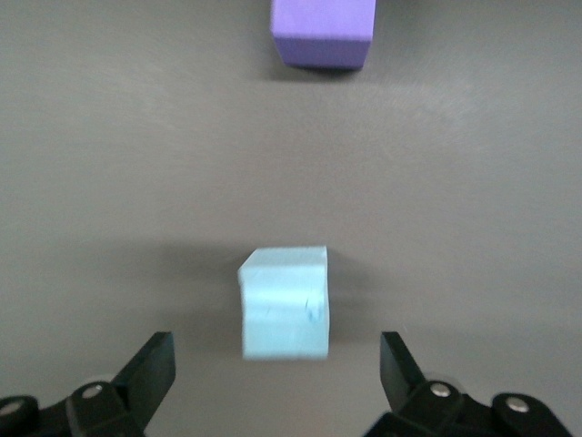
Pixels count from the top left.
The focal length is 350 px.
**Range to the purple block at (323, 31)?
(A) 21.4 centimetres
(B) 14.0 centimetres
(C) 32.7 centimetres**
A

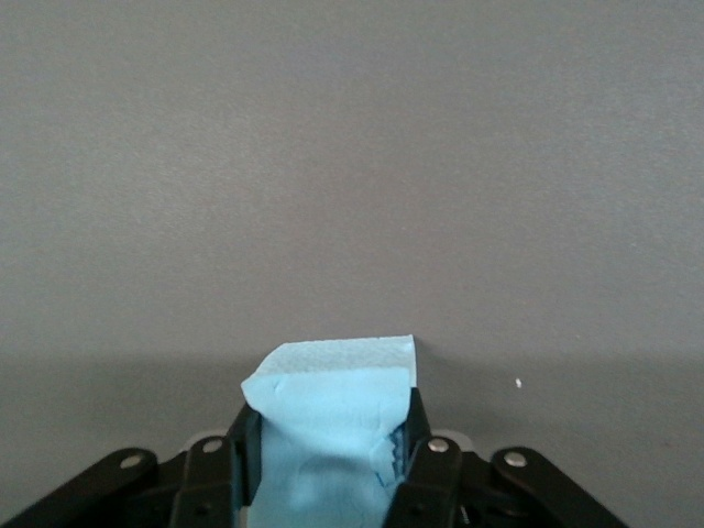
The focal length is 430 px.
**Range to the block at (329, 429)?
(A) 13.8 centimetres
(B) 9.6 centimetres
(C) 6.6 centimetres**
A

